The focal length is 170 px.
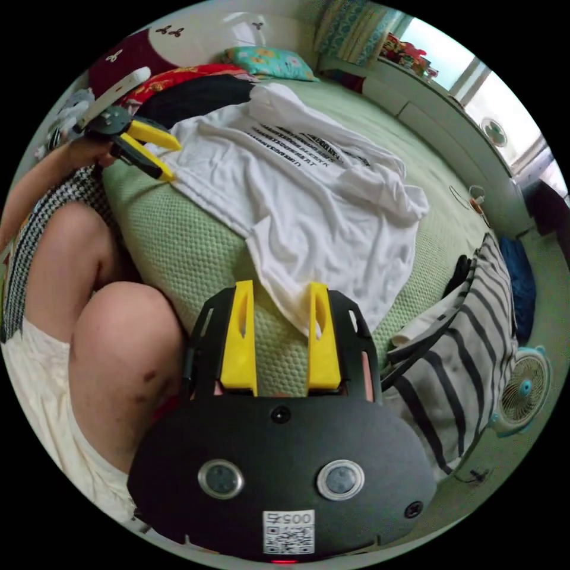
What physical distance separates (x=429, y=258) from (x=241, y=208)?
0.950 ft

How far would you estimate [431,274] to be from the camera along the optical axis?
0.654ft

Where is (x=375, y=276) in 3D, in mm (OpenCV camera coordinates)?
(103, -16, 179)

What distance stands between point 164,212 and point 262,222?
0.454 ft

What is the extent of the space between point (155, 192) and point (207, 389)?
0.925 feet

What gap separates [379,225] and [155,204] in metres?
0.323

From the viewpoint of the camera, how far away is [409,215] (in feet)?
0.690

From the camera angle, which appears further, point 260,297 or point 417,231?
point 417,231

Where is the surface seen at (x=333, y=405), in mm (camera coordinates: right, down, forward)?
(16, 39, 47)

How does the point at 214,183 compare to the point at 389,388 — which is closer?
the point at 389,388

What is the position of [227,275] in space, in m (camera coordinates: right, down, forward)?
(-0.061, -0.014, 0.163)

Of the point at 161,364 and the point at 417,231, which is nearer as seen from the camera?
the point at 161,364

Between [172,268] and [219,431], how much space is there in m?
0.178

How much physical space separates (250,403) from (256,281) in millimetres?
127

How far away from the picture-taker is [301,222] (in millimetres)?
191

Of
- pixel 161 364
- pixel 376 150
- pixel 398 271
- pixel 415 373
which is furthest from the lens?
pixel 376 150

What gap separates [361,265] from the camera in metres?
0.183

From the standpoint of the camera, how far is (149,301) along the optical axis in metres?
0.143

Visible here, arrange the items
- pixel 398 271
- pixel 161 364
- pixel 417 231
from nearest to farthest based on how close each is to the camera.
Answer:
pixel 161 364, pixel 398 271, pixel 417 231

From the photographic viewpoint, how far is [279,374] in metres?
0.145

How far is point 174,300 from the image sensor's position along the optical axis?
16.0 cm

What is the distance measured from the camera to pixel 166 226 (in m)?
0.168

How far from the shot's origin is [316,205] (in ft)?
0.660
